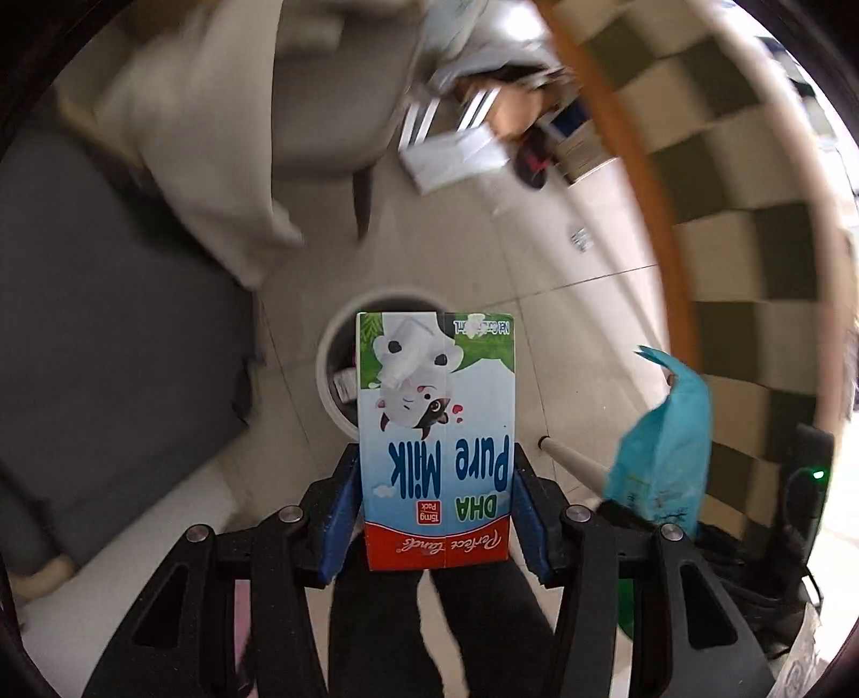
Q: How wide is the milk carton, for grasping purposes in metres?
A: 0.048
Q: Camera distance of the milk carton in metres?
A: 0.101
